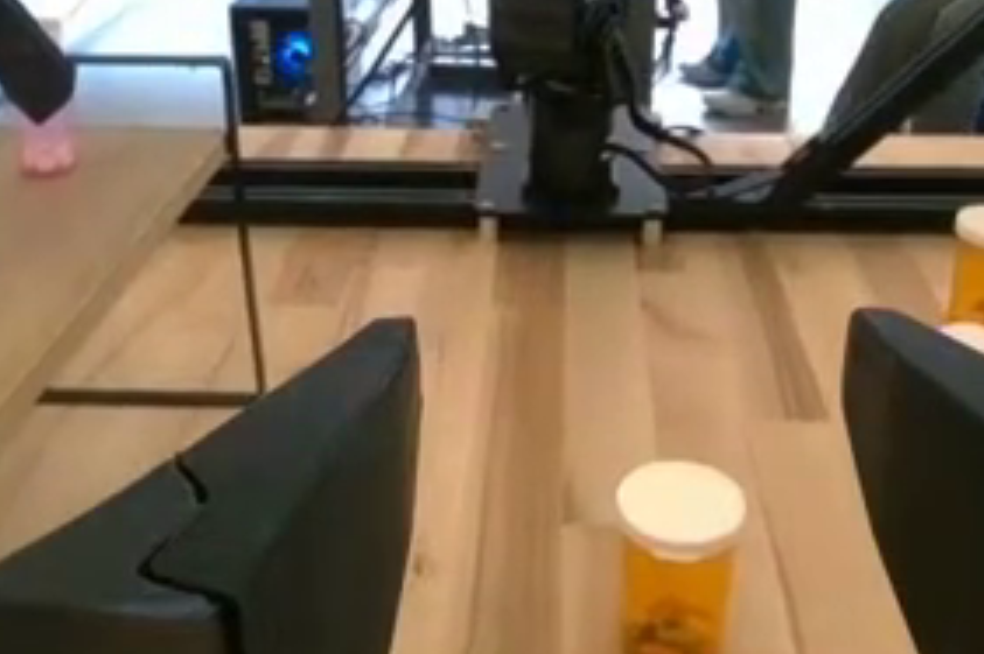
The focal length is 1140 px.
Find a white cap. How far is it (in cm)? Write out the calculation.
Pixel: (681, 505)
Endpoints: (621, 512), (744, 512)
Size in the image = 744 − 621 = 123 px
True size ≈ 4.3 cm
Depth = focal length × true size / size in the image = 1140 × 4.3 / 123 = 39.9 cm
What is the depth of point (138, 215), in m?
0.434
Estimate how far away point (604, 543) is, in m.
0.481
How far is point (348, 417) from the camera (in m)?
0.081
